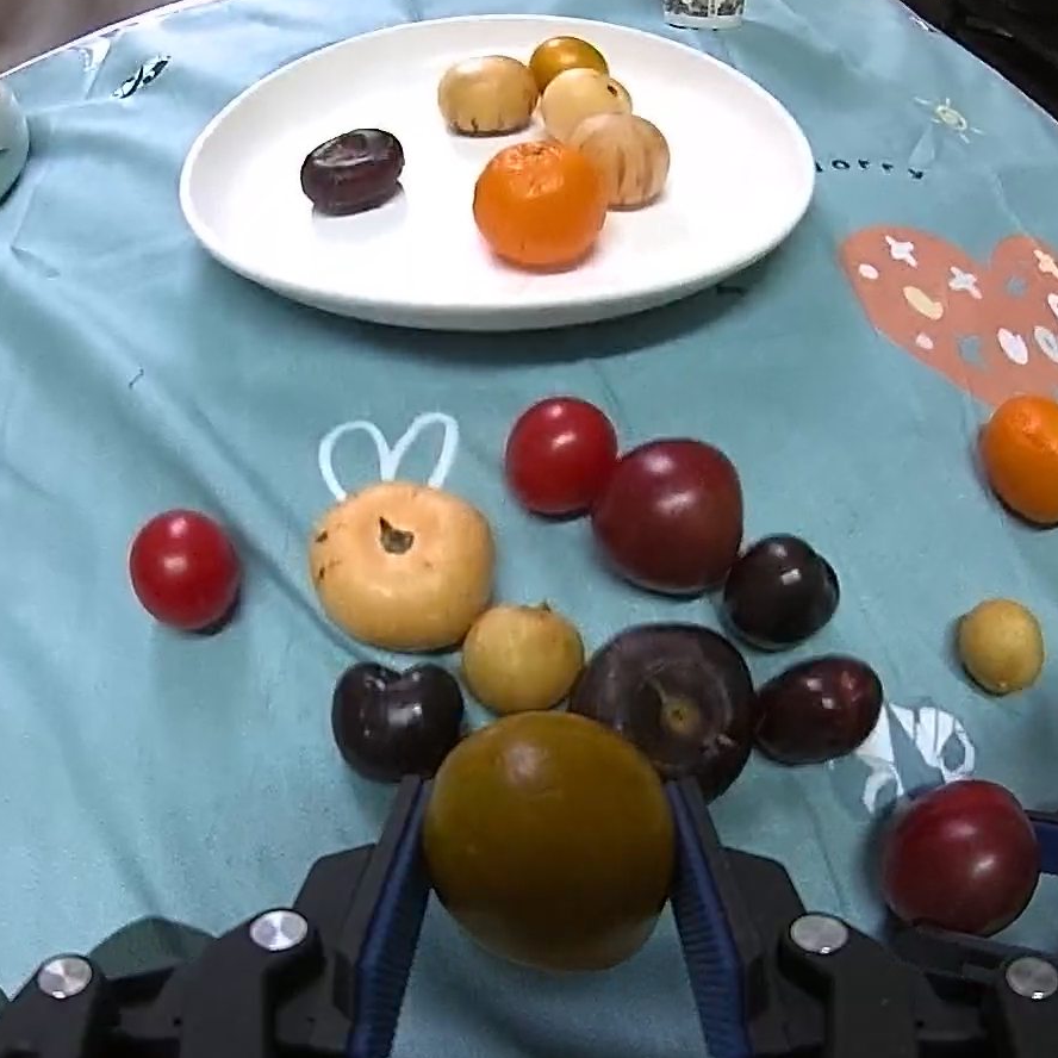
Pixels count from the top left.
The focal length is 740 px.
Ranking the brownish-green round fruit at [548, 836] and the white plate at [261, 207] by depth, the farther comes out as the white plate.
